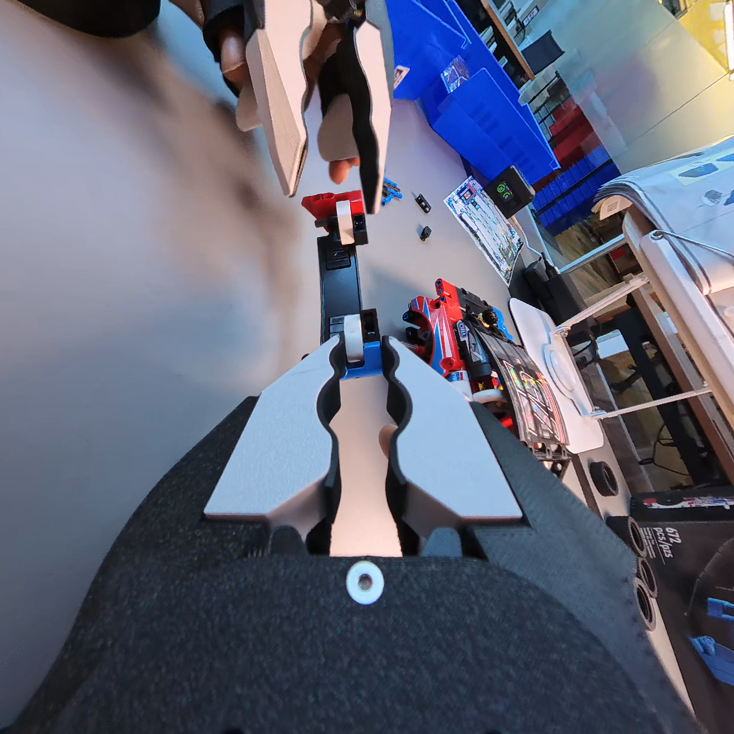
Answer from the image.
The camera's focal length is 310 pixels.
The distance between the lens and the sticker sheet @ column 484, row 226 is 0.50 m.
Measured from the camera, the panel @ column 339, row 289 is 0.17 m away.
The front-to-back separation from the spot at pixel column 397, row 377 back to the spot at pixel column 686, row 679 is 0.23 m.
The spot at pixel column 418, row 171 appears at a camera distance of 0.42 m.
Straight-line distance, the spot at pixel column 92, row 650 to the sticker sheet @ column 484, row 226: 0.57 m.
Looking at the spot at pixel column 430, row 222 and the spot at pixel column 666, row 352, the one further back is the spot at pixel column 666, row 352.
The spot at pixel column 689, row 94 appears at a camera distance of 3.13 m.
